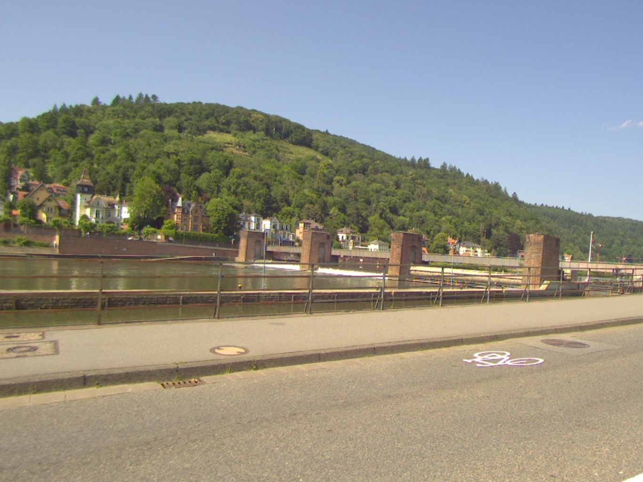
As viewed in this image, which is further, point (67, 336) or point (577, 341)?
point (577, 341)

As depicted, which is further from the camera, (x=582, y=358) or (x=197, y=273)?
(x=197, y=273)

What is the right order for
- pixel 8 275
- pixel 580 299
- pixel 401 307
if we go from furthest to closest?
pixel 580 299 → pixel 401 307 → pixel 8 275

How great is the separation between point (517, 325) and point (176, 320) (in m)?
6.74

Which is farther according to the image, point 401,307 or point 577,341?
point 401,307

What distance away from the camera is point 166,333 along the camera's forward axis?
284 inches

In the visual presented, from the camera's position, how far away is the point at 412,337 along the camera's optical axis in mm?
7921

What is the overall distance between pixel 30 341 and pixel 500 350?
7.08 meters

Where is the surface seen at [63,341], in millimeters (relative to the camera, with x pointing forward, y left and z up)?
(6421, 3482, -1312)

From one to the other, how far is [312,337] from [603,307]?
9.88 meters

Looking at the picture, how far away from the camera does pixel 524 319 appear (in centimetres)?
1017

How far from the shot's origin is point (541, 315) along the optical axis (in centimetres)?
1084

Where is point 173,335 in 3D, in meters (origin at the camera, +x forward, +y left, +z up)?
(7.20, 2.25, -1.39)

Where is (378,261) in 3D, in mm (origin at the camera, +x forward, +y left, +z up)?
(10867, -1349, -458)

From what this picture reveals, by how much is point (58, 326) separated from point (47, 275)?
0.78 meters

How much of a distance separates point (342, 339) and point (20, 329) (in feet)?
15.8

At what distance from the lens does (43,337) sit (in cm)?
664

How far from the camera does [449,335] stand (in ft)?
26.9

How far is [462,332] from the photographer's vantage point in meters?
8.49

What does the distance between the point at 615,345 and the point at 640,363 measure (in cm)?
155

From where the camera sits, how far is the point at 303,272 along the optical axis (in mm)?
9801

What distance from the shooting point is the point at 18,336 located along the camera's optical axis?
6.63 m

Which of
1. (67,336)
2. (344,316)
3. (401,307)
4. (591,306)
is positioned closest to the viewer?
(67,336)
